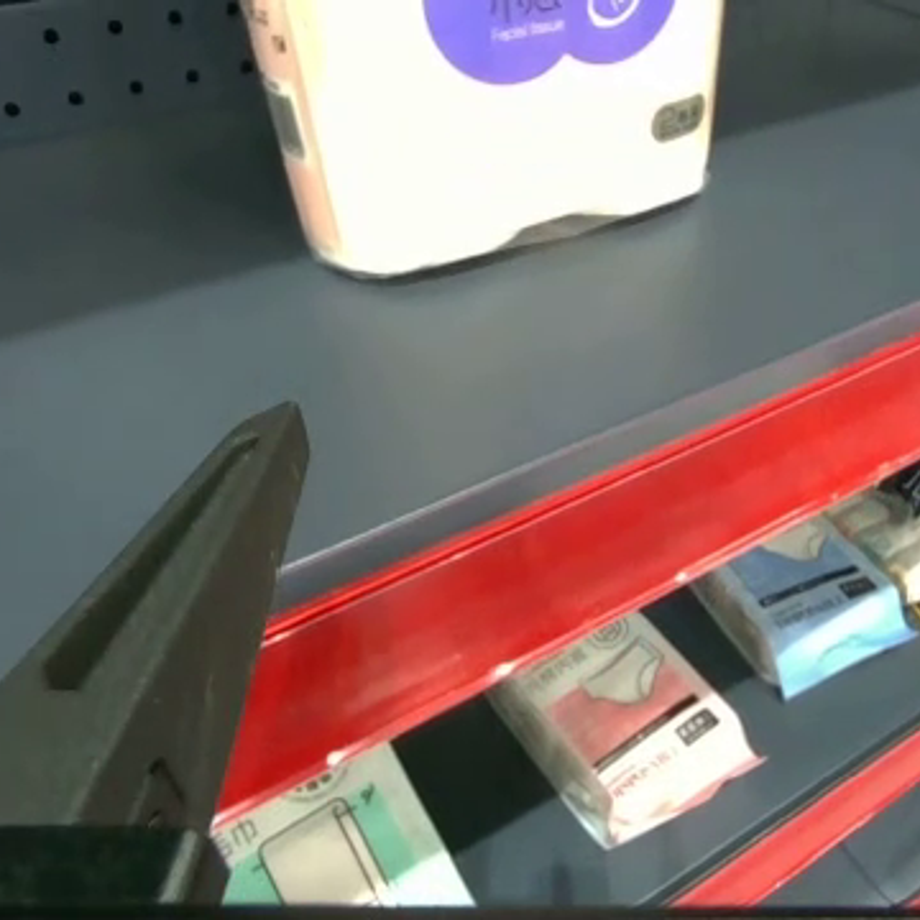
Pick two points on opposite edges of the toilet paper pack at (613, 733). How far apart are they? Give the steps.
Real span ≈ 13.2 cm
Edges: (549, 778), (699, 675)
Span in pixels = √((699 - 549)² + (778 - 675)²) = 182 px
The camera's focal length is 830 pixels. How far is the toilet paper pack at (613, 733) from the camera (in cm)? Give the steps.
Depth = focal length · real span / span in pixels = 830 · 13.2 / 182 = 60.2 cm
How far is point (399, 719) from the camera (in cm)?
21.4
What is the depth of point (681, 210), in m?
0.326
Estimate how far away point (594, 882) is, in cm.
54.5
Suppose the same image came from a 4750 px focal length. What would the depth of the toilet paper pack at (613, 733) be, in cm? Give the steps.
Depth = focal length · real span / span in pixels = 4750 · 13.2 / 182 = 344.5 cm
